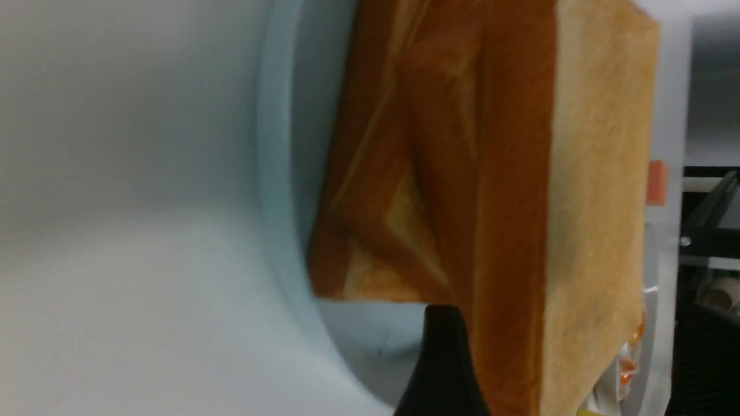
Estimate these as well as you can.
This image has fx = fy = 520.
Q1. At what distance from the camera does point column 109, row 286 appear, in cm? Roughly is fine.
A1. 11 cm.

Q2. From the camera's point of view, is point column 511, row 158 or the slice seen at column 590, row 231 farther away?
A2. The slice seen at column 590, row 231.

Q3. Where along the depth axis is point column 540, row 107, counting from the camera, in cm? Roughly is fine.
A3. 12 cm.

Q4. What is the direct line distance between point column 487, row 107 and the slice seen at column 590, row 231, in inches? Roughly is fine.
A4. 2 in.

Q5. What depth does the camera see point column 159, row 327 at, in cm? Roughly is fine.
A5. 12 cm.

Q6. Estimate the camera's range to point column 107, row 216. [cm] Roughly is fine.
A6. 11 cm.

